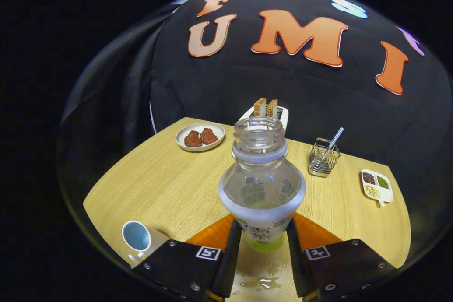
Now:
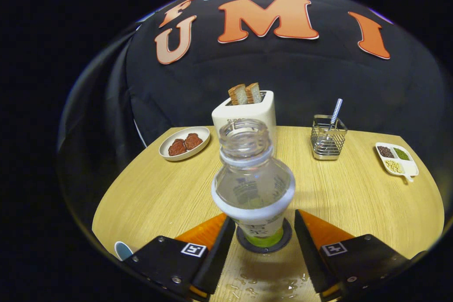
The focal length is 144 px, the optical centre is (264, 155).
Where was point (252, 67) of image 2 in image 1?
[276, 82]
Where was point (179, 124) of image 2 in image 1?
[193, 116]
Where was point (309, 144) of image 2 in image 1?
[307, 160]
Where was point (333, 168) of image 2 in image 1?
[322, 183]
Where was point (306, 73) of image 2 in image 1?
[320, 98]
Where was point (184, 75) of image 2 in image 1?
[211, 72]
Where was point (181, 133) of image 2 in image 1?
[198, 125]
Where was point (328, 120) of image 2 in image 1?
[327, 143]
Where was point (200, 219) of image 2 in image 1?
[210, 206]
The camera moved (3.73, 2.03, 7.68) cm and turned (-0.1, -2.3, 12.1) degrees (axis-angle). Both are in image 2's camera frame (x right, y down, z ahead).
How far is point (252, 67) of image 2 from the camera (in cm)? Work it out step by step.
Same point in image 1: (276, 82)
Lens distortion: too large to triangulate
Estimated depth ≈ 38.7 cm
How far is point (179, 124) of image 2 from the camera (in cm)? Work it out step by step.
Same point in image 1: (193, 116)
Lens distortion: too large to triangulate
Estimated depth ≈ 65.3 cm
